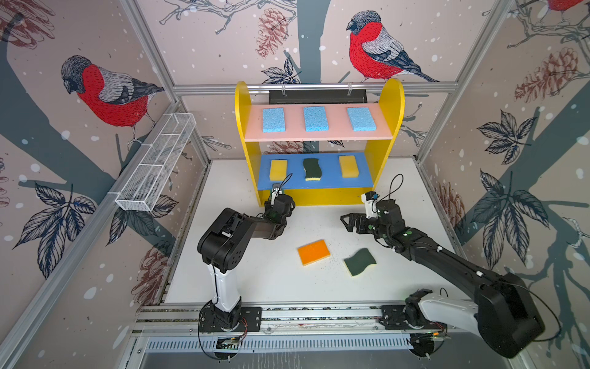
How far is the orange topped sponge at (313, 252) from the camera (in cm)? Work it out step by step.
Actual span: about 11.7 cm
Opposite edges: (299, 257), (327, 247)
Span in the image = sqrt((327 - 299)^2 + (257 - 247)^2) = 30 px
Focal length: about 220 px
Depth = focal length * actual span / span in the image = 220 * 11.7 / 30 = 85.8 cm
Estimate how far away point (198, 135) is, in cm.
114.5
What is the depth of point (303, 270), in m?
0.86
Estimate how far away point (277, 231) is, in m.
0.75
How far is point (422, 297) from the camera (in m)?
0.65
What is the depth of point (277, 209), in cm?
78.7
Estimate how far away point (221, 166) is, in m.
1.23
